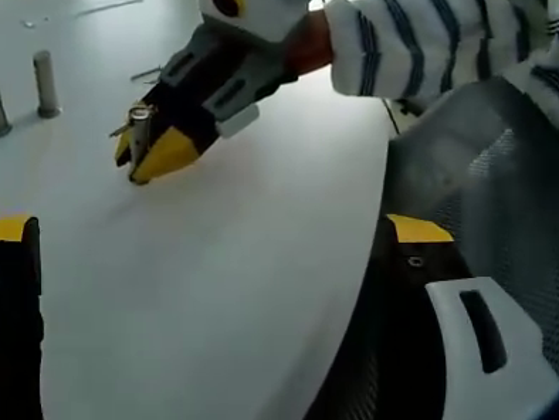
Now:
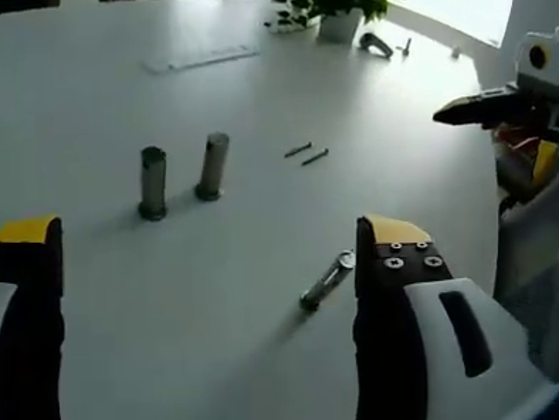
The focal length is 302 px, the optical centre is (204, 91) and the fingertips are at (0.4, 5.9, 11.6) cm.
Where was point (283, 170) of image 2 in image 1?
[125, 90]
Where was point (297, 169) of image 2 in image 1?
[137, 87]
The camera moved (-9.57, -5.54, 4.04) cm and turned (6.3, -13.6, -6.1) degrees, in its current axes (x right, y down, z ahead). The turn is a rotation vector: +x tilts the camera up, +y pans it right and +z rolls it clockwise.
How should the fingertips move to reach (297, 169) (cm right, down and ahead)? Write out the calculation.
Same point in image 1: (137, 87)
Lens distortion: small
With the camera's turn undone = (137, 87) rotated by (-6.3, 13.6, 6.1) degrees = (209, 117)
Shift in x = 209 - 297 = -88 px
Pixels from centre = 209 - 204 = 5 px
Depth = (focal length × move right - pixels from centre × move ahead) / shift = (302 × (-9.57) - 5 × 4.04) / (-88) = (-2890.14 - 20.2) / (-88) = -2910.34 / (-88) = 33.1 cm
Right of the camera ≈ 10.8 cm
Down from the camera ≈ 9.1 cm
From the fingertips = (right, down, depth) - fingertips = (10.8, 9.1, 33.1) - (0.4, 5.9, 11.6) = (10.4, 3.2, 21.5) cm
Is that point where the fingertips would close? no
